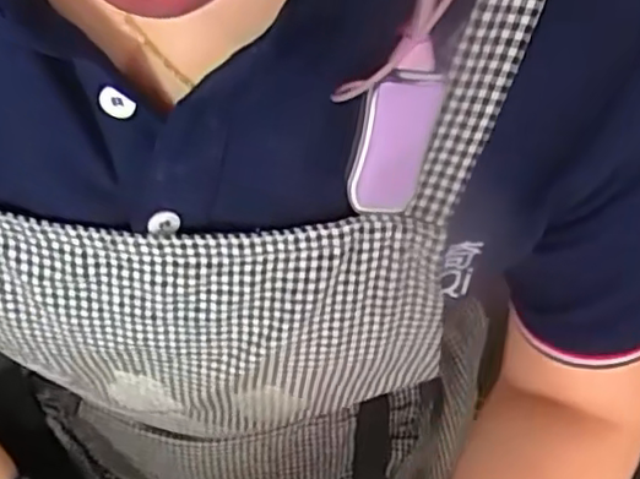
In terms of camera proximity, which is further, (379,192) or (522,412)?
(522,412)

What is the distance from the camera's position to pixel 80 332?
12.19 inches

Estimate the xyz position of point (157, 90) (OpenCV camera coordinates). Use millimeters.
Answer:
(-54, -50, 251)

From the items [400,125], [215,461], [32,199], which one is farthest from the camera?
[215,461]

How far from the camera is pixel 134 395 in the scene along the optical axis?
36.6cm

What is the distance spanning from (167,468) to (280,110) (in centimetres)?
33.6

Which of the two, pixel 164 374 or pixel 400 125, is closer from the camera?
pixel 400 125

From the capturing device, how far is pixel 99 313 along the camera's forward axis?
0.30 m

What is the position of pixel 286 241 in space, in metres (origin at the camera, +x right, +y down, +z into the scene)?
(-0.013, 0.001, 0.280)

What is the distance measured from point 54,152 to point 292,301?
104mm

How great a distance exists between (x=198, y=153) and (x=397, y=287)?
0.10 metres

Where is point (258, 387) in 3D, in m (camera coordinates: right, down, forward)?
(-0.028, 0.067, 0.341)

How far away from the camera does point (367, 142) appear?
0.25 meters

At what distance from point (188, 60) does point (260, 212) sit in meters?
0.06

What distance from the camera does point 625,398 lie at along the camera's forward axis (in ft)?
1.32

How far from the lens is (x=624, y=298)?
0.34 m

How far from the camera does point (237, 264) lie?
28.5 centimetres

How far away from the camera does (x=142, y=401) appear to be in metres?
0.37

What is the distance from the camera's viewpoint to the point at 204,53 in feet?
0.82

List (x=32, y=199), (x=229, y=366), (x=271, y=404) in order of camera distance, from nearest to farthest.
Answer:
(x=32, y=199)
(x=229, y=366)
(x=271, y=404)

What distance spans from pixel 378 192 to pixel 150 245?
87 millimetres

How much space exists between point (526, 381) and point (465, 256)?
169mm

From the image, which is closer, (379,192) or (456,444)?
(379,192)
